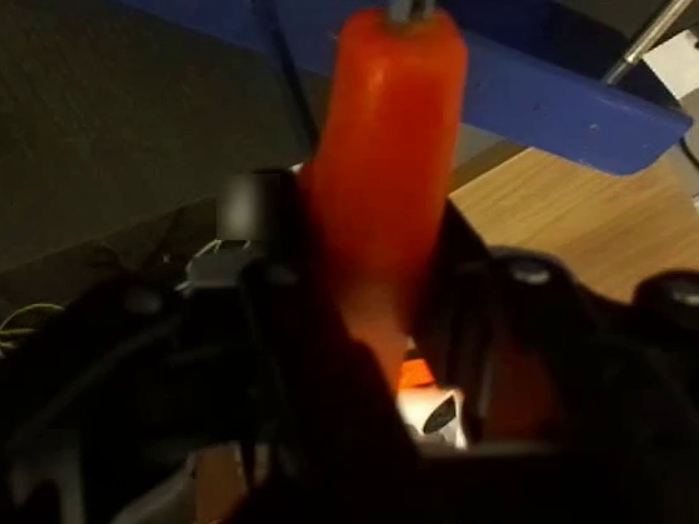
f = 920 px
depth reading for the spot at (158, 71) ... 313 mm
depth to the spot at (334, 183) ... 141 mm
farther from camera (the spot at (30, 241) vs the spot at (539, 349)) ... the spot at (30, 241)
